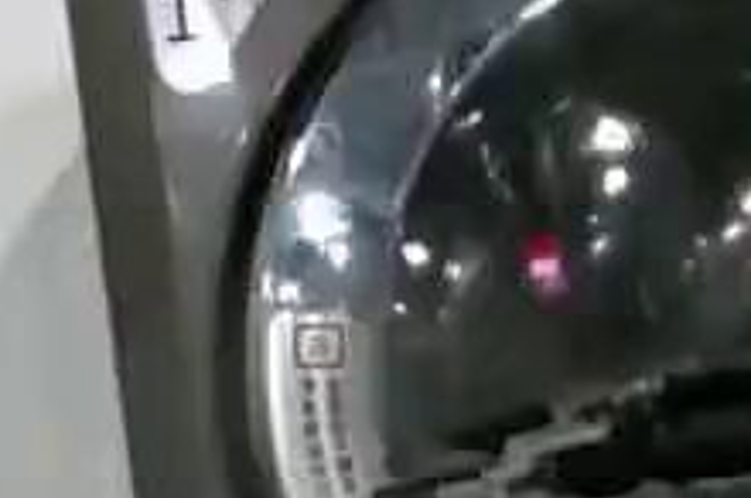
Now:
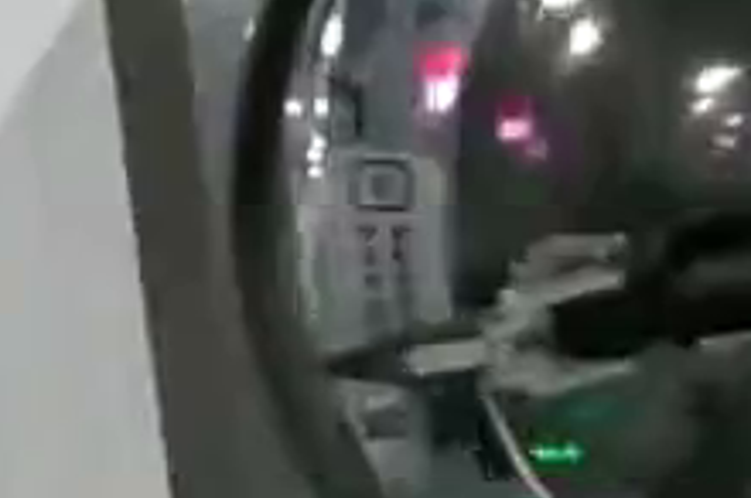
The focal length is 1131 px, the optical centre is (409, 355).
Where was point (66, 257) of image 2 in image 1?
[67, 385]
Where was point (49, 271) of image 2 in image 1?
[50, 399]
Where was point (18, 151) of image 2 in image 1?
[21, 284]
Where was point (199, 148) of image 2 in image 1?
[178, 305]
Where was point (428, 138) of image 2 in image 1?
[395, 292]
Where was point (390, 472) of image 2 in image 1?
out of view
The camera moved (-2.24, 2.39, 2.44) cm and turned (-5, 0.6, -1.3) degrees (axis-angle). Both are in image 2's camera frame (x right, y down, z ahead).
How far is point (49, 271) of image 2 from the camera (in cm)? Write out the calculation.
In image 1: (50, 399)
Lens distortion: small
Without the rotation = (50, 399) rotated by (5, -0.6, 1.3) degrees = (37, 292)
Parallax in y = 292 - 271 = 21 px
Pixels from centre = 292 - 355 = -63 px
Depth = (focal length * move down - pixels from centre * move ahead) / parallax = (1131 * 2.39 - (-63) * 2.44) / 21 = (2703.09 - (-153.72)) / 21 = 2856.81 / 21 = 136.0 cm
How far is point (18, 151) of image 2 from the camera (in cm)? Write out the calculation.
In image 1: (21, 284)
Lens distortion: small
Without the rotation = (21, 284) rotated by (5, -0.6, 1.3) degrees = (7, 175)
Parallax in y = 175 - 151 = 24 px
Pixels from centre = 175 - 355 = -180 px
Depth = (focal length * move down - pixels from centre * move ahead) / parallax = (1131 * 2.39 - (-180) * 2.44) / 24 = (2703.09 - (-439.2)) / 24 = 3142.29 / 24 = 130.9 cm
